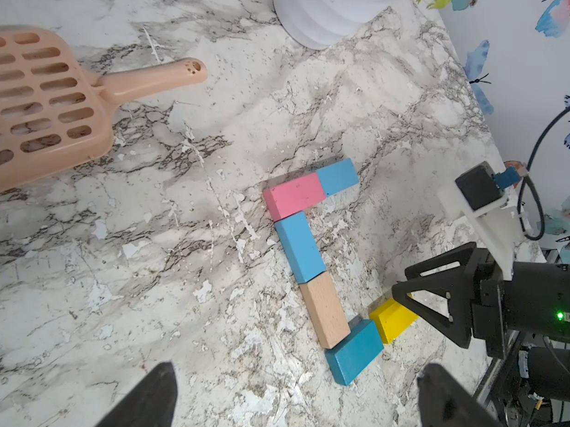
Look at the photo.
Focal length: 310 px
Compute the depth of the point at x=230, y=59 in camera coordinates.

~31.1 centimeters

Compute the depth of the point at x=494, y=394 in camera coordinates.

~40.7 centimeters

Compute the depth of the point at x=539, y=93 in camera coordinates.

~58.4 centimeters

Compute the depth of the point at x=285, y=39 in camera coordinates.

~35.8 centimeters

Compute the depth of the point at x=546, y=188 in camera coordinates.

~62.9 centimeters

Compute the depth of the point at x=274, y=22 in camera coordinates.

~35.3 centimeters

